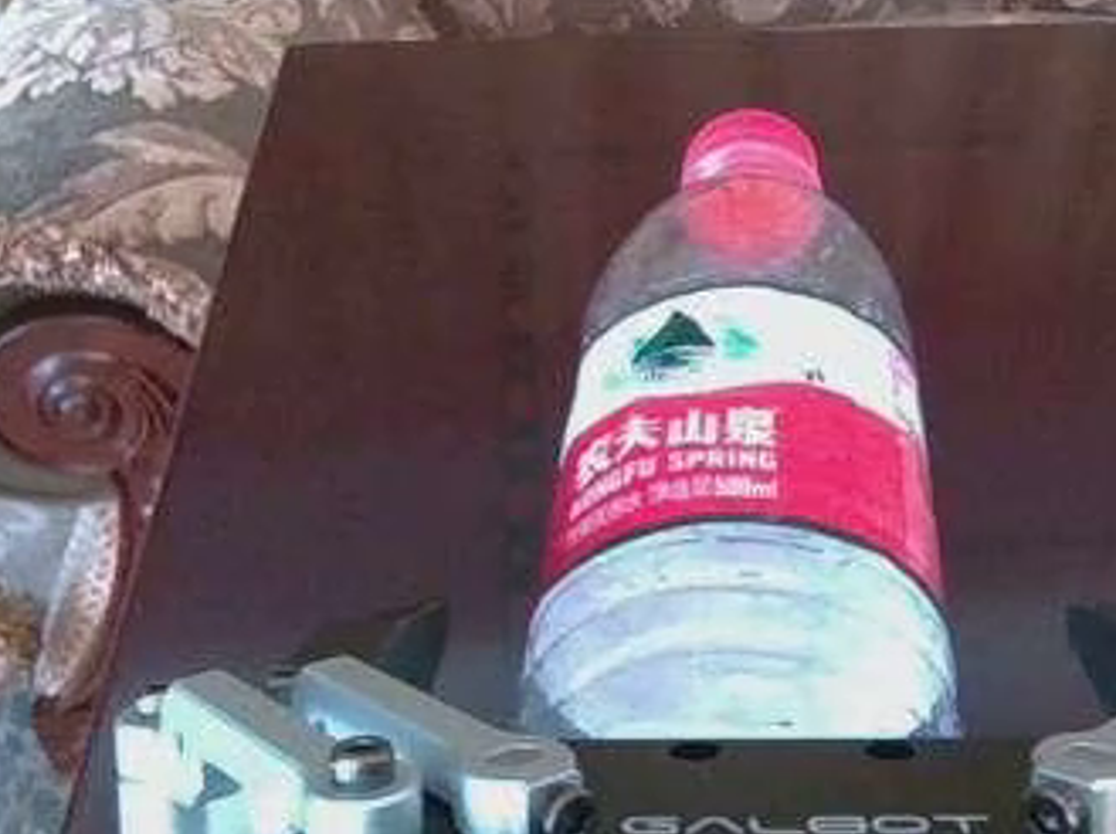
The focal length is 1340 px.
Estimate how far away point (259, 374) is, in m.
0.31
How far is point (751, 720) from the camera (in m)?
0.17
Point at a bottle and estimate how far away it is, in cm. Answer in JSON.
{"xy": [744, 588], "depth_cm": 18.7}
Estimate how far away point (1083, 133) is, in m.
0.40
